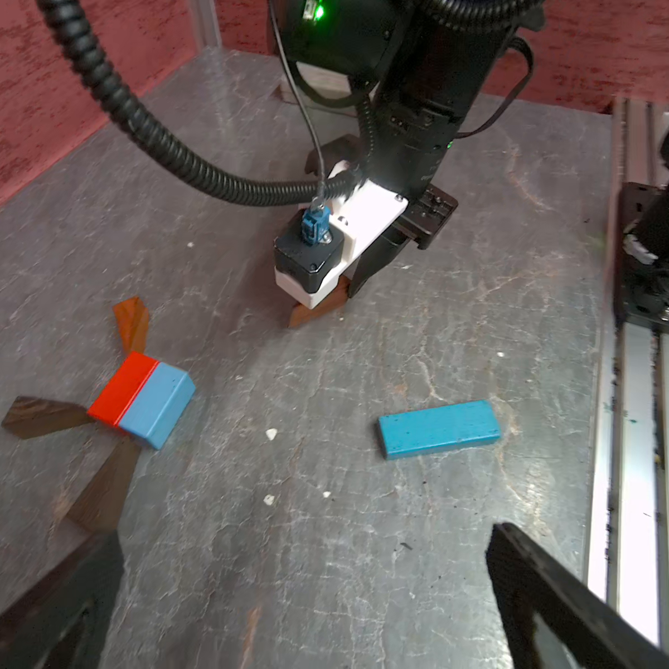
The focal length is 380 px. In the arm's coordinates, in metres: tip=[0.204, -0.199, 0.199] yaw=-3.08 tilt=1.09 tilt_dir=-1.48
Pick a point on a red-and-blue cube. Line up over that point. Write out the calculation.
Red-and-blue cube: pixel (143, 400)
Where the gripper would land: (323, 591)
Error right in the picture: about -0.141 m
Error up in the picture: about 0.120 m
Picture right, in the arm's axes = (cos(yaw), sin(yaw)) = (cos(-3.08), sin(-3.08)) = (-0.998, -0.062)
Picture up, in the arm's axes = (-sin(yaw), cos(yaw)) = (0.062, -0.998)
Move = error right * picture right + error up * picture up = -0.141 * (-0.998, -0.062) + 0.120 * (0.062, -0.998) = (0.148, -0.111) m
New position = tip + move = (0.204, -0.199) + (0.148, -0.111) = (0.352, -0.310) m
Distance to move = sqrt(0.148^2 + (-0.111)^2) = 0.185 m
Lined up already (within 0.02 m)? 0.185 >= 0.02, so no
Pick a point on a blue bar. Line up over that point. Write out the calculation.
Blue bar: pixel (429, 430)
Where the gripper would land: (323, 591)
Error right in the picture: about 0.086 m
Error up in the picture: about 0.098 m
Picture right, in the arm's axes = (cos(yaw), sin(yaw)) = (cos(-3.08), sin(-3.08)) = (-0.998, -0.062)
Picture up, in the arm's axes = (-sin(yaw), cos(yaw)) = (0.062, -0.998)
Move = error right * picture right + error up * picture up = 0.086 * (-0.998, -0.062) + 0.098 * (0.062, -0.998) = (-0.080, -0.103) m
New position = tip + move = (0.204, -0.199) + (-0.080, -0.103) = (0.124, -0.302) m
Distance to move = sqrt((-0.080)^2 + (-0.103)^2) = 0.130 m
Lined up already (within 0.02 m)? 0.130 >= 0.02, so no
